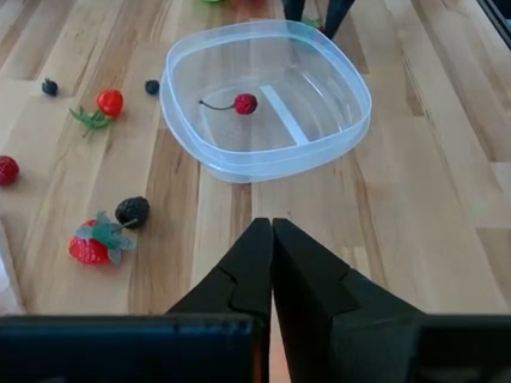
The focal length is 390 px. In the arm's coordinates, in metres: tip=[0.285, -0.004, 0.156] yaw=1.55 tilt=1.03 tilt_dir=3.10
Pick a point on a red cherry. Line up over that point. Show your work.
Red cherry: pixel (244, 104)
Going straight down, the gripper lands at: (251, 374)
Gap right in the image ~ -0.006 m
Gap up in the image ~ 0.232 m
Image right, in the arm's axes = (cos(yaw), sin(yaw)) = (cos(1.55), sin(1.55)) = (0.021, 1.000)
Image up, in the arm's axes = (-sin(yaw), cos(yaw)) = (-1.000, 0.021)
Move = gap right * image right + gap up * image up = -0.006 * (0.021, 1.000) + 0.232 * (-1.000, 0.021) = (-0.232, -0.001) m
Target = tip + move = (0.285, -0.004) + (-0.232, -0.001) = (0.053, -0.005) m
Length of the move = sqrt((-0.232)**2 + (-0.001)**2) = 0.232 m
Already lined up (within 0.02 m)? 0.232 >= 0.02, so no
